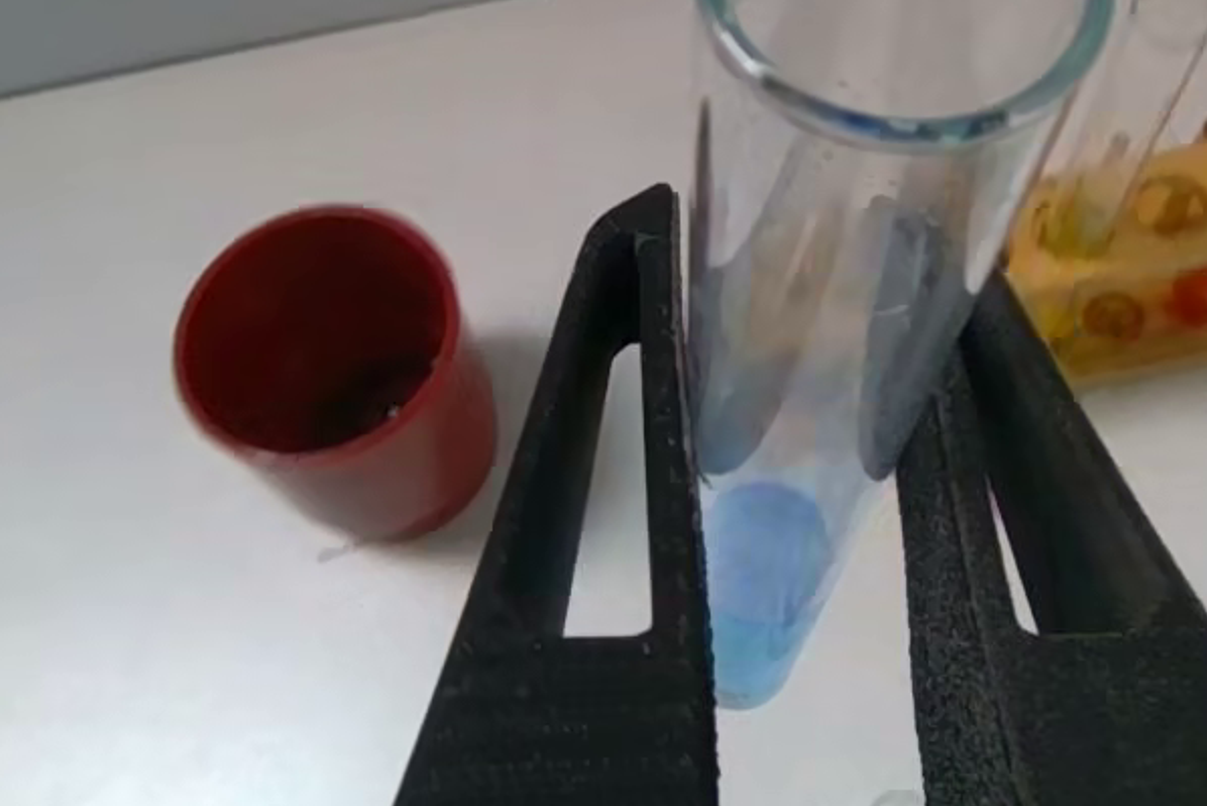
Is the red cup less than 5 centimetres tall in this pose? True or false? False
